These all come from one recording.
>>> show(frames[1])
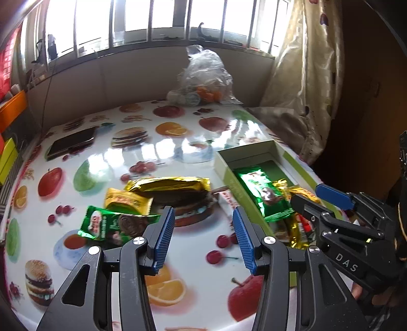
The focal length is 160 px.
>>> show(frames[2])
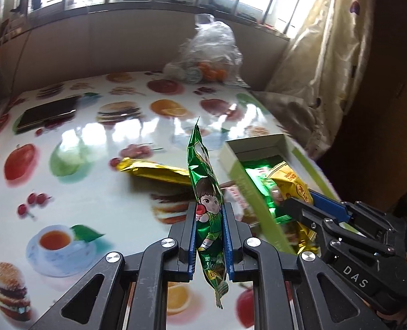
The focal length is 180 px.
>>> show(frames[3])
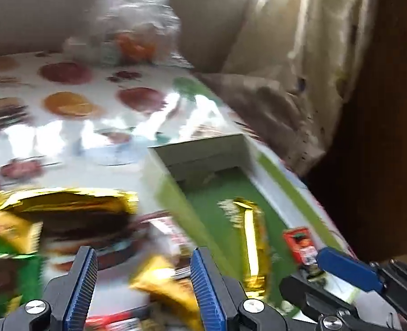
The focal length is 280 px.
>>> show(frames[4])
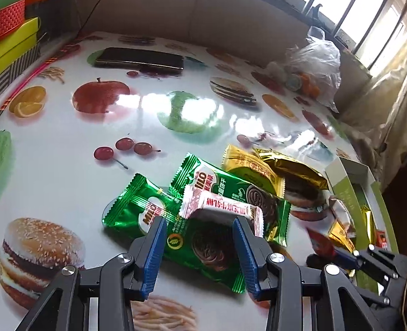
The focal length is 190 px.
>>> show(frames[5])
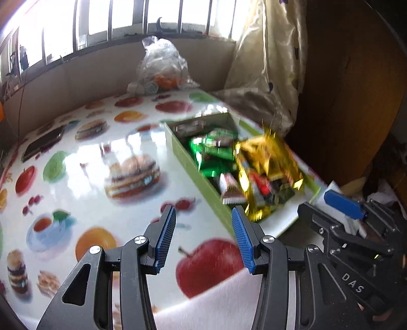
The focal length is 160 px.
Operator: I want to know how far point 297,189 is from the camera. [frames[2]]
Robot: roughly 14.6cm
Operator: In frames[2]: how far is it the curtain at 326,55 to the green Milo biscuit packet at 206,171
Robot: roughly 70.4cm
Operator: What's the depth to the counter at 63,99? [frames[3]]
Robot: roughly 34.7cm
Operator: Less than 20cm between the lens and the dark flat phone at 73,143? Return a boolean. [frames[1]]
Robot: false
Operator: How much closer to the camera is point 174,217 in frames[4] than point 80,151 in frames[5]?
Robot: 10.4cm
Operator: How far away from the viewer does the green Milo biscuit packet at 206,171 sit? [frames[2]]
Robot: roughly 11.4cm
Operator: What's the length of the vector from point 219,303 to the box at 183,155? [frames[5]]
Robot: roughly 19.4cm
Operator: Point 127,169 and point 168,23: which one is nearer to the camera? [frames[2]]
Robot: point 127,169
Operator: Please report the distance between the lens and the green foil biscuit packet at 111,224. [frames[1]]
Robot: roughly 17.6cm
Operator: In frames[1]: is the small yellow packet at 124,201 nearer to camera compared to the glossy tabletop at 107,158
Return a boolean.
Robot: true
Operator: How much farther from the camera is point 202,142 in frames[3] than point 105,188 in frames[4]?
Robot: 16.5cm
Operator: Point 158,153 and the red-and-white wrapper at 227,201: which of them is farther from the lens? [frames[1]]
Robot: point 158,153
